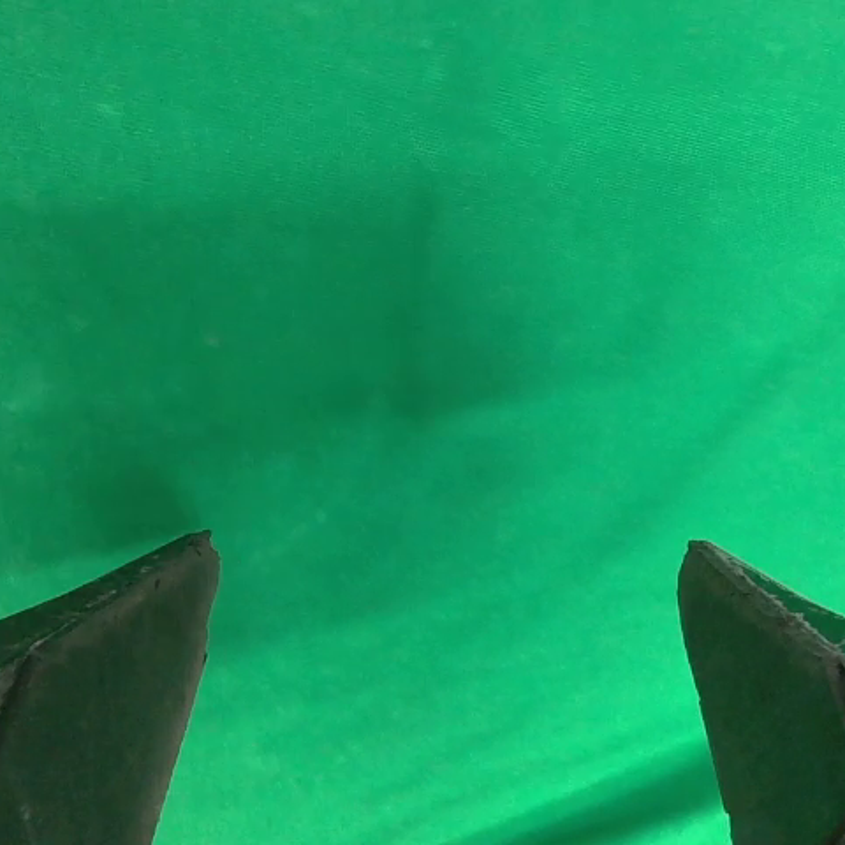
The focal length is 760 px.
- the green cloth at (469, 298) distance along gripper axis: 4.6 cm
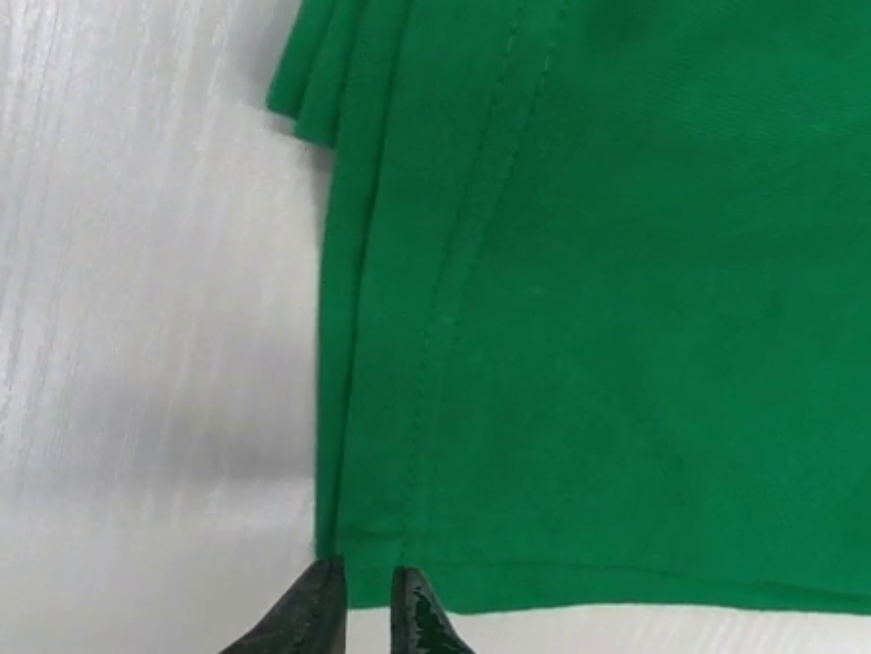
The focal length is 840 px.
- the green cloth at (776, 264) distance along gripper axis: 5.7 cm
